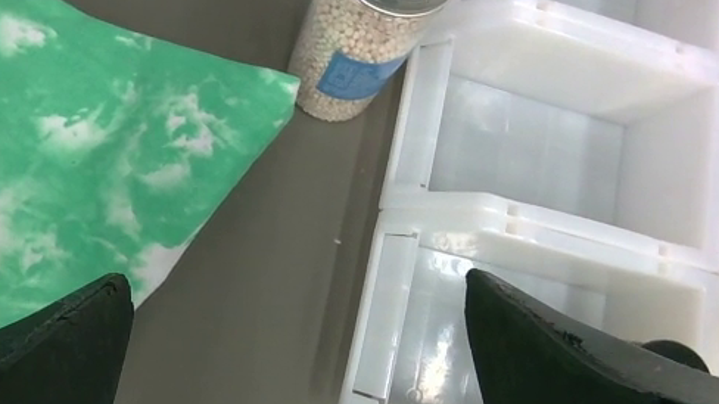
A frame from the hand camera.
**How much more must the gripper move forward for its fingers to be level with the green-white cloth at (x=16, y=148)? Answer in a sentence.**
Looking down the gripper's axis, the fingertips are behind the green-white cloth at (x=16, y=148) by 5.8 inches.

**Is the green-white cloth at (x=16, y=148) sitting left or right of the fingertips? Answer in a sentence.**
Aligning the TCP with the green-white cloth at (x=16, y=148) requires a shift to the left.

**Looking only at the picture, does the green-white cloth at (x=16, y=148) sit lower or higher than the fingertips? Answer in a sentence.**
The green-white cloth at (x=16, y=148) is higher in the picture.

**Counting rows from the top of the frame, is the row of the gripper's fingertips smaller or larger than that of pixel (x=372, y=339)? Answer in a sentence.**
The row number is smaller for the gripper's fingertips.

